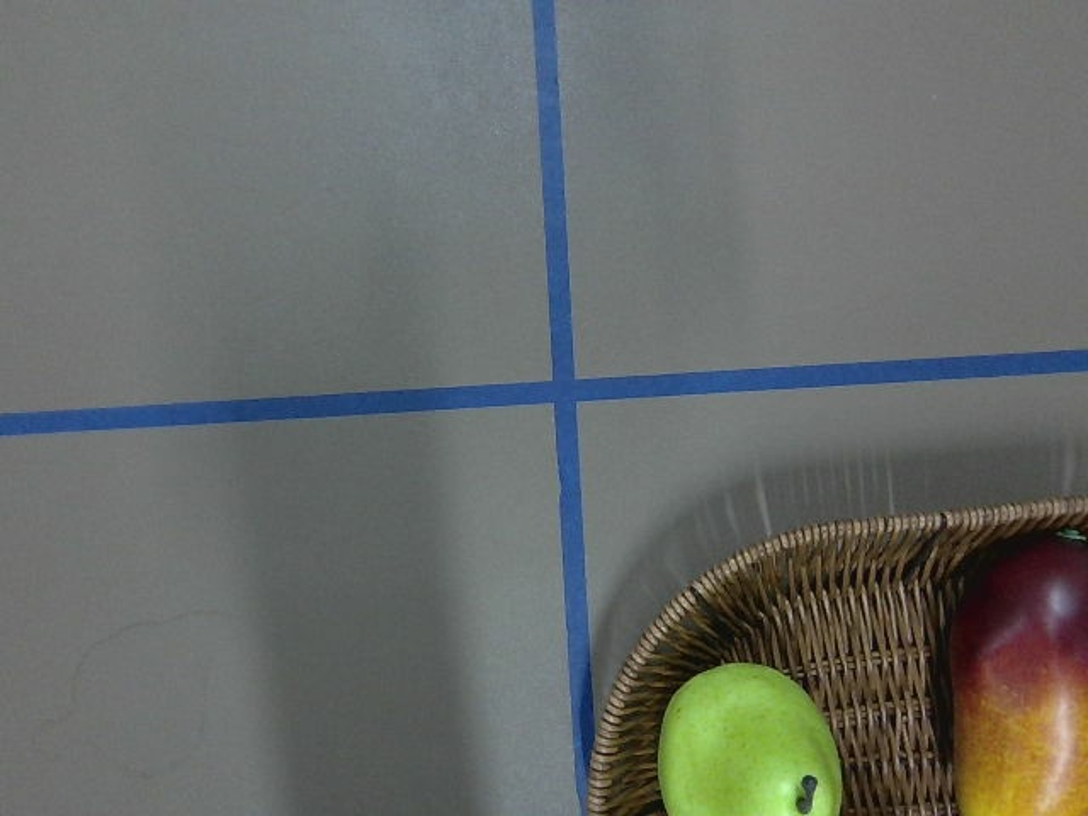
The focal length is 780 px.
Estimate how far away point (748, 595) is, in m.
0.33
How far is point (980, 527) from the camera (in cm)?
30.7
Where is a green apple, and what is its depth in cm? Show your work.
Location: (747, 747)
Edge pixels: (660, 739), (833, 739)
Span in the image = 833 - 660 = 173 px
Actual span ≈ 6.5 cm
Distance = focal length · actual span / span in the image = 780 · 6.5 / 173 = 29.3 cm
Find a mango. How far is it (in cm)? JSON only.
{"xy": [1022, 682], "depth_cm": 29.1}
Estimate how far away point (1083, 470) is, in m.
0.35
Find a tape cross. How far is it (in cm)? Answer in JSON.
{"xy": [561, 390], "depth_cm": 35.3}
